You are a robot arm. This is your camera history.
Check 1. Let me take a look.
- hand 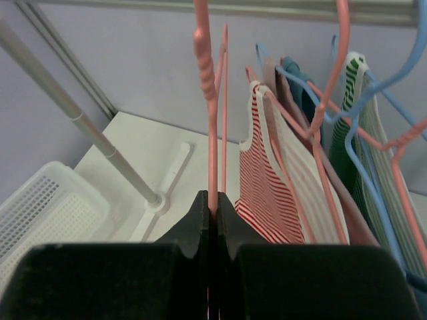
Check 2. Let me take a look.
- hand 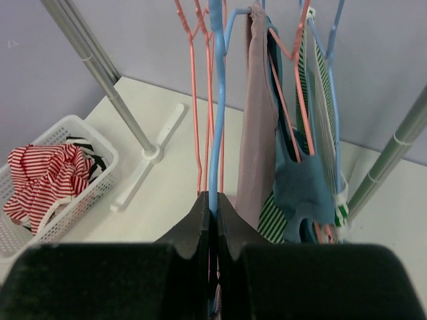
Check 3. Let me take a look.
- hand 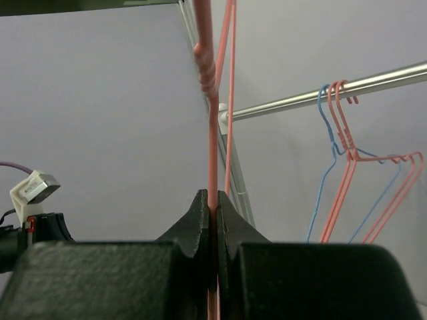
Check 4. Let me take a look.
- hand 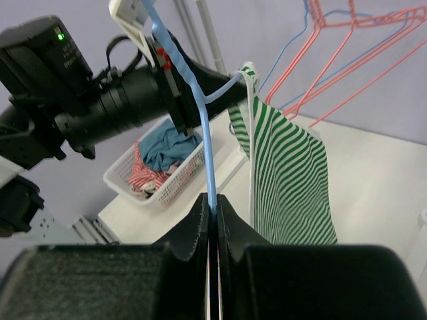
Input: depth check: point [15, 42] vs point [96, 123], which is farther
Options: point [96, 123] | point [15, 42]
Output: point [96, 123]
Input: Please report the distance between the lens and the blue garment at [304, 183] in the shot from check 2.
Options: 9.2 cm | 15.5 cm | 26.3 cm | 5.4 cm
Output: 26.3 cm
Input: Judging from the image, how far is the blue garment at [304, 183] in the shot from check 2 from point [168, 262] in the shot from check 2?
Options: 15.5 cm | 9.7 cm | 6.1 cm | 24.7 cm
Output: 24.7 cm
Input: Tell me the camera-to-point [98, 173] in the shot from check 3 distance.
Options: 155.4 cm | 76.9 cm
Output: 76.9 cm
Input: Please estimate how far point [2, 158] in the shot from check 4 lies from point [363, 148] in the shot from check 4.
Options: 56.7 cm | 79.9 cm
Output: 79.9 cm
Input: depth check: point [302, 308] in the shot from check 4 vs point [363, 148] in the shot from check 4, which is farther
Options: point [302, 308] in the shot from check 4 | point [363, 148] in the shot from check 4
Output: point [363, 148] in the shot from check 4
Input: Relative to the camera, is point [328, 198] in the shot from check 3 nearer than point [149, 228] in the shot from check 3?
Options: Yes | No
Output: Yes
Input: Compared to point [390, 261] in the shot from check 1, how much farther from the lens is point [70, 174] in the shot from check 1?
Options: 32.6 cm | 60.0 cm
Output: 60.0 cm
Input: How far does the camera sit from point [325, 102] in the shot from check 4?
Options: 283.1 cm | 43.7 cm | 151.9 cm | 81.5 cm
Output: 81.5 cm
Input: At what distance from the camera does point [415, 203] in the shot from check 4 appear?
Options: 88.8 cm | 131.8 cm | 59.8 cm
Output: 59.8 cm
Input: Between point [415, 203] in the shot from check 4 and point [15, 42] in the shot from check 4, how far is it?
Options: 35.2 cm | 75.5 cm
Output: 75.5 cm
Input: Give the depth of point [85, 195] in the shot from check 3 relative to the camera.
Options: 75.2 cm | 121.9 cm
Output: 75.2 cm
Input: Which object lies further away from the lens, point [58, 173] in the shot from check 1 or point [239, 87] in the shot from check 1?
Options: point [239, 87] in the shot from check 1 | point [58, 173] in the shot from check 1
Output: point [58, 173] in the shot from check 1
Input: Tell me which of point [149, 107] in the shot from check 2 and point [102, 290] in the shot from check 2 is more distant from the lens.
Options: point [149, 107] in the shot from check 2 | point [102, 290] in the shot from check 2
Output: point [149, 107] in the shot from check 2
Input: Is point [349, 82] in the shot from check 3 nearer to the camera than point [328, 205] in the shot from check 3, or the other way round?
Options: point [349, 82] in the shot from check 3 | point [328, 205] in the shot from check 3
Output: point [349, 82] in the shot from check 3
